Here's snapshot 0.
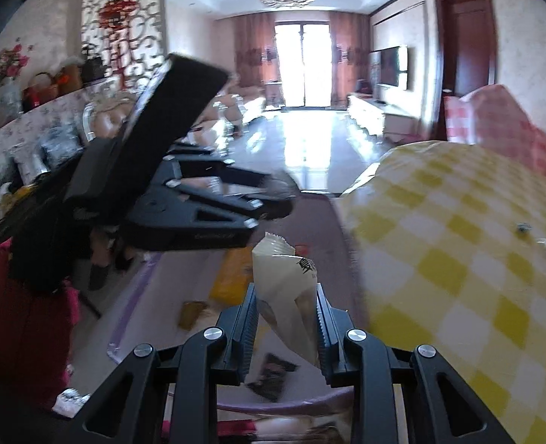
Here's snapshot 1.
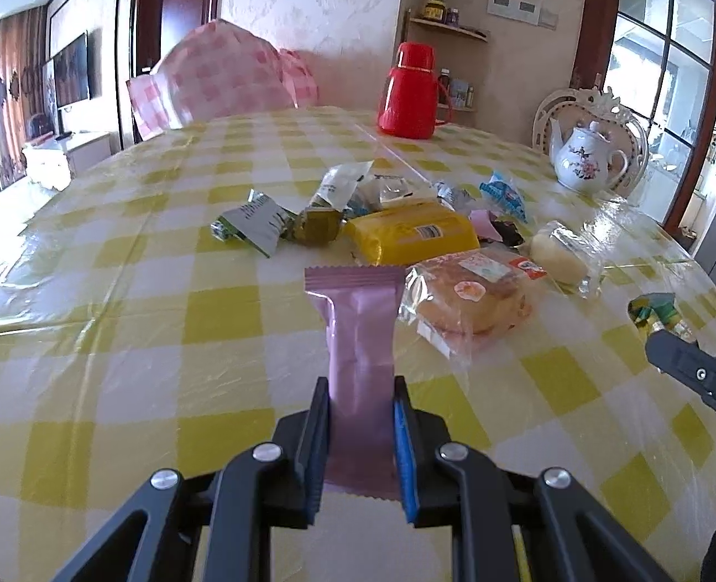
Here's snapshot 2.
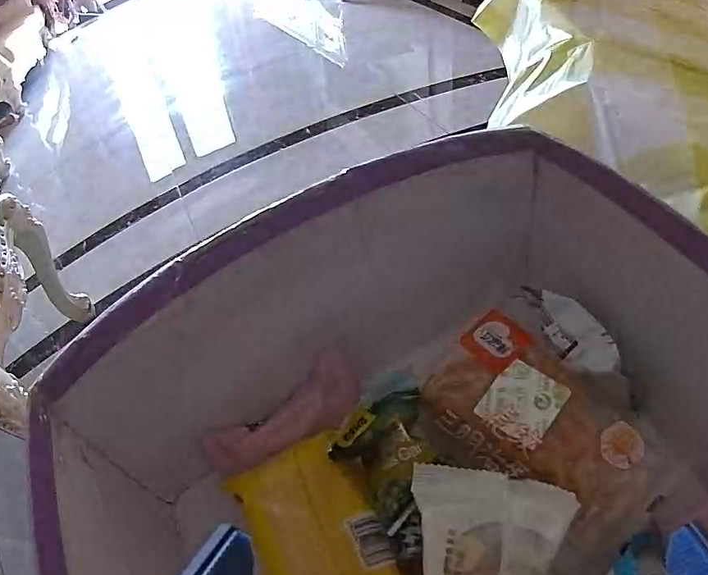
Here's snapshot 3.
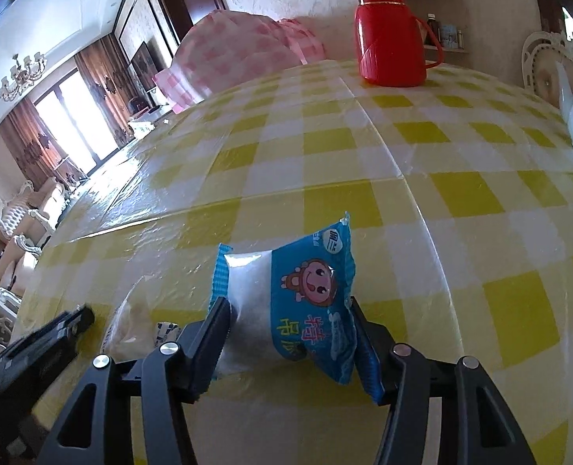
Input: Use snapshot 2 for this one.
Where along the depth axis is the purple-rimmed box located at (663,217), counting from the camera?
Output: 0.17m.
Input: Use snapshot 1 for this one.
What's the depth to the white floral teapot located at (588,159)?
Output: 0.56m.
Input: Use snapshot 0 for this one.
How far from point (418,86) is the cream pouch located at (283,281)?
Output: 3.35m.
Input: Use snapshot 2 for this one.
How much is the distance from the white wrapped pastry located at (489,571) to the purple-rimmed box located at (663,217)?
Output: 0.15m.
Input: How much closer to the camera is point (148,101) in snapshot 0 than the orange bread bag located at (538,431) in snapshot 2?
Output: 0.11m.
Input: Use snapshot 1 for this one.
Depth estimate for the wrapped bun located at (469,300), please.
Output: 0.21m.
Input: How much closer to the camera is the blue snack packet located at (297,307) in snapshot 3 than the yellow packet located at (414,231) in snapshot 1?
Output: 0.18m.
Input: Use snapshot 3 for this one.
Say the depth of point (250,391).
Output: 0.11m.
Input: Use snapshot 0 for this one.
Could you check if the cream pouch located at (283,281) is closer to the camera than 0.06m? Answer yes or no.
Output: No.
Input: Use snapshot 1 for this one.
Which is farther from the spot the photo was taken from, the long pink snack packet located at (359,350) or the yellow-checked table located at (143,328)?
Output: The yellow-checked table.
